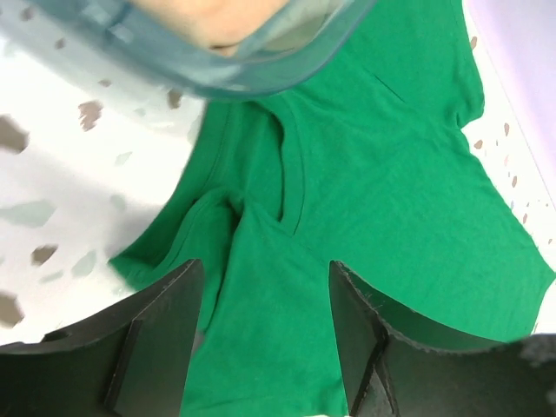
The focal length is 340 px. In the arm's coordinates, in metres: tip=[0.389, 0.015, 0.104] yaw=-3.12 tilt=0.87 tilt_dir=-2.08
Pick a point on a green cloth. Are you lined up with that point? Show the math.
Green cloth: at (350, 167)
Where the gripper would land if it went straight down: (200, 234)
Offset right in the picture ~ 0.137 m
Offset up in the picture ~ 0.045 m
Picture right, in the arm's axes = (cos(yaw), sin(yaw)) = (cos(-3.12), sin(-3.12)) = (-1.000, -0.022)
Picture up, in the arm's axes = (-sin(yaw), cos(yaw)) = (0.022, -1.000)
Move = offset right * picture right + offset up * picture up = 0.137 * (-1.000, -0.022) + 0.045 * (0.022, -1.000) = (-0.136, -0.048) m
Target = tip + move = (0.389, 0.015) + (-0.136, -0.048) = (0.253, -0.033) m
Length of the move = sqrt((-0.136)**2 + (-0.048)**2) = 0.144 m
Lined up (within 0.02 m)? 0.144 >= 0.02, so no
